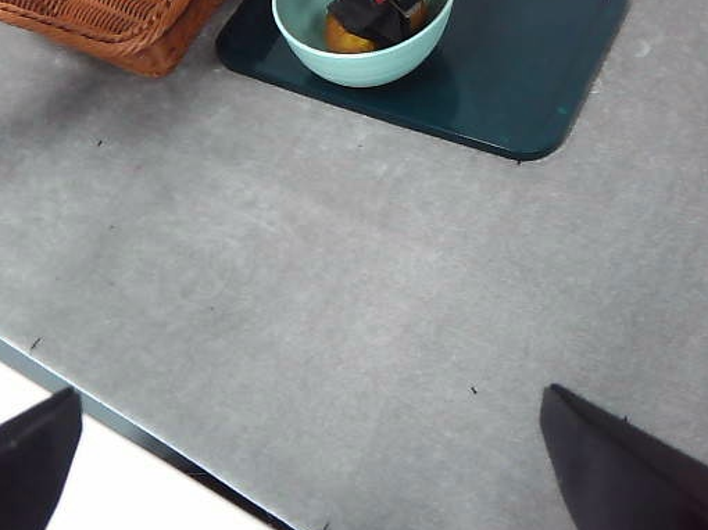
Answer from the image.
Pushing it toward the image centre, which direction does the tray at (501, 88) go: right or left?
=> Left.
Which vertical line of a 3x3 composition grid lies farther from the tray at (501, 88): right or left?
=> Left.
